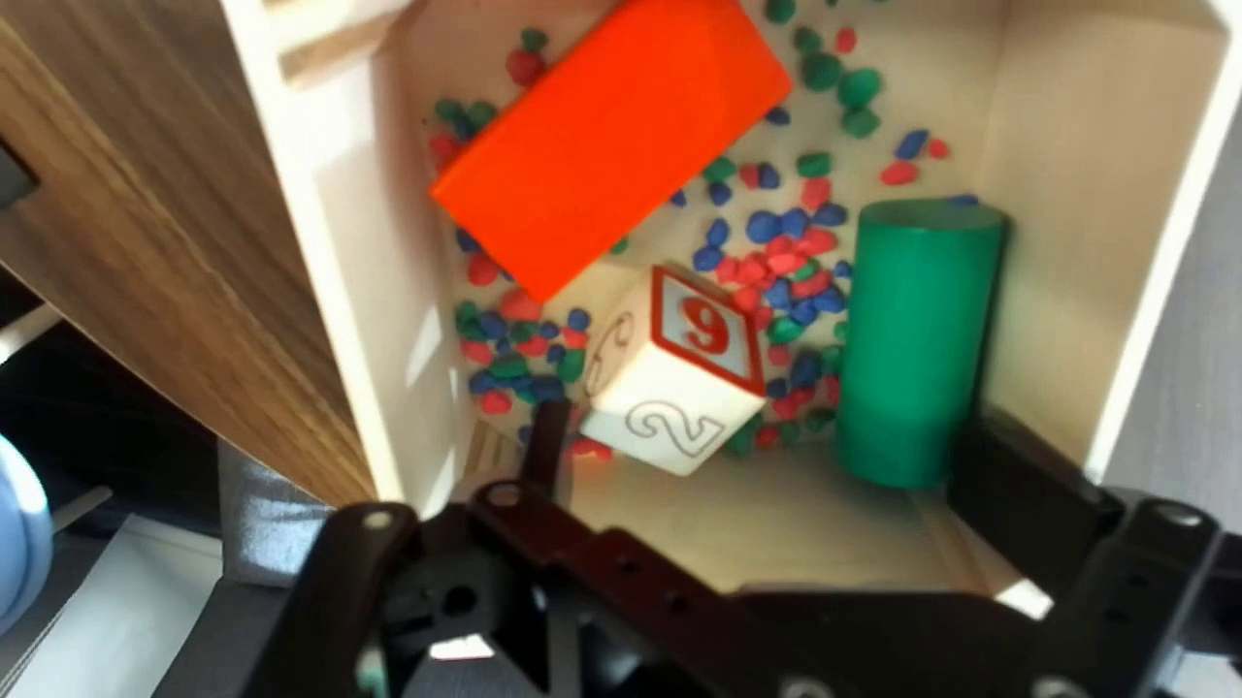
the green cylinder len: 6.6 centimeters
range the red-orange block @ (611, 145) to the tilted number block @ (679, 378): 4.9 centimeters
the green cylinder distance from lens: 15.3 centimeters
estimated depth of the tilted number block @ (679, 378): 15.0 centimeters
camera-to-red-orange block @ (611, 145) distance: 13.7 centimeters
